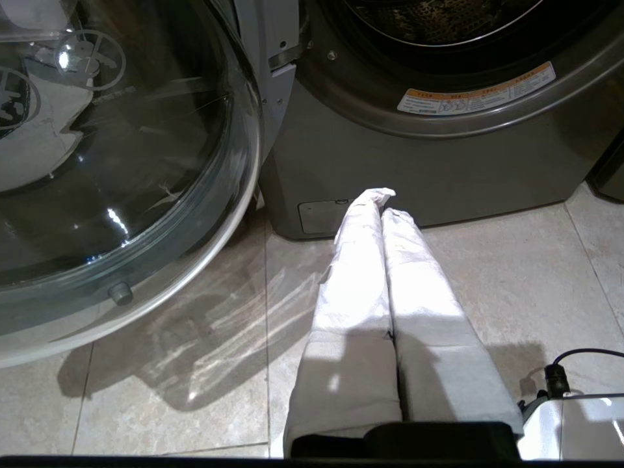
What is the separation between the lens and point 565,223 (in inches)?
34.34

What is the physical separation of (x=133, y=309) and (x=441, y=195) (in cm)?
59.1

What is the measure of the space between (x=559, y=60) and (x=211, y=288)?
0.72m

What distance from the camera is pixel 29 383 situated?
0.80m

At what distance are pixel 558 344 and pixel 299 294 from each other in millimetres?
494

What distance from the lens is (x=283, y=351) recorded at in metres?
0.79

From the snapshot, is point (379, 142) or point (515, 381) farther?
point (515, 381)

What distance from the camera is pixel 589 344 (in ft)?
2.41

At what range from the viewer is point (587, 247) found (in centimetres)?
83.8

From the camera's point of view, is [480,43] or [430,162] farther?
[430,162]

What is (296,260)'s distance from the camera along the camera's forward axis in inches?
34.84

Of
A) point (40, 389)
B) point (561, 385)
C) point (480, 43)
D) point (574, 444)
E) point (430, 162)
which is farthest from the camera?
point (40, 389)

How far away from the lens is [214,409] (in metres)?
0.74

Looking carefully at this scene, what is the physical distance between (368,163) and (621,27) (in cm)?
39.5

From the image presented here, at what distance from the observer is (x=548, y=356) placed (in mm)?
732

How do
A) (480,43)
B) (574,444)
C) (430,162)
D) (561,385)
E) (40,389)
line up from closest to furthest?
(574,444) < (561,385) < (480,43) < (430,162) < (40,389)

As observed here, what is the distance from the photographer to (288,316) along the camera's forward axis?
82.2 centimetres

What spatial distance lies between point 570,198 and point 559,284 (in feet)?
0.74

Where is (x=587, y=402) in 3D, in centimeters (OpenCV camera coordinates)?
(32.3, 19.8, 46.6)

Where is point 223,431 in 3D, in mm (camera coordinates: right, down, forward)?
(-150, 336, 722)

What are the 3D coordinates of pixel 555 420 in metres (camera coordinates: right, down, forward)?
(0.280, 0.215, 0.461)

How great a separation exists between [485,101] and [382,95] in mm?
165
